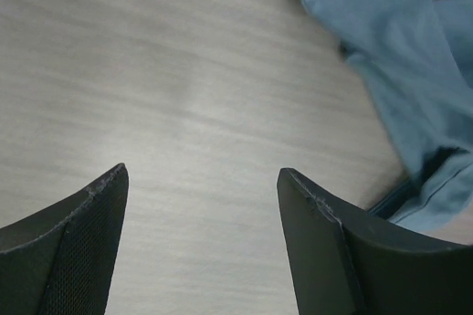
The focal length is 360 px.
Q: how far are the fingertips from the cloth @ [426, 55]?
About 25.5 cm.

